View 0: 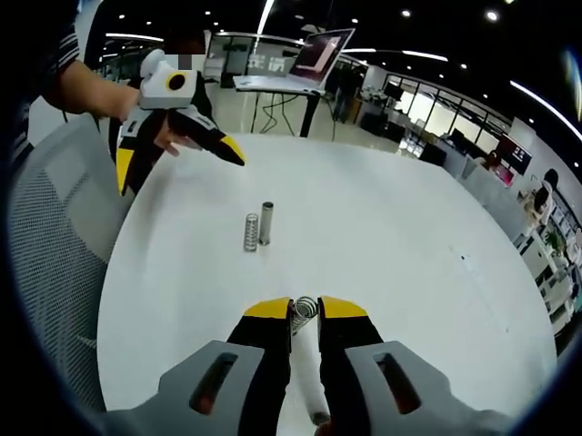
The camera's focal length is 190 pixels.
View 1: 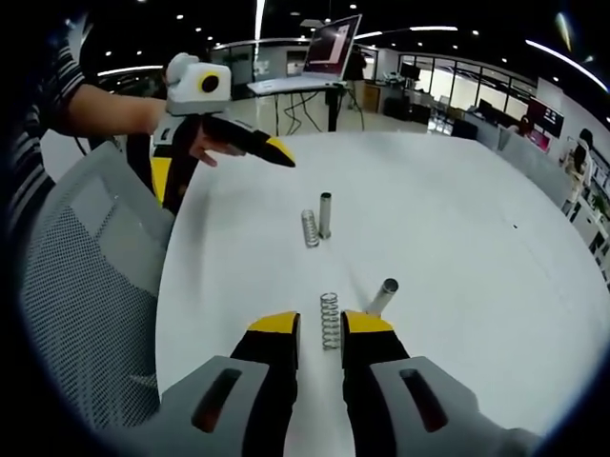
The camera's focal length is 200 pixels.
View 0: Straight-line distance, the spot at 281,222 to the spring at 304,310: 15.8 cm.
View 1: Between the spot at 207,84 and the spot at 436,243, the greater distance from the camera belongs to the spot at 436,243.
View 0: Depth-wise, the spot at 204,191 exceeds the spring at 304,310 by 16.1 cm.
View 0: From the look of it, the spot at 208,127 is 21.5 cm from the camera.
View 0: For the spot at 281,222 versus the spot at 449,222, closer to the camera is the spot at 281,222.
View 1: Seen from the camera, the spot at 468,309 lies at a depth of 15.6 cm.
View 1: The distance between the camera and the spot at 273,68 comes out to 375.2 cm.
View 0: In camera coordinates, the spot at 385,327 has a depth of 17.0 cm.
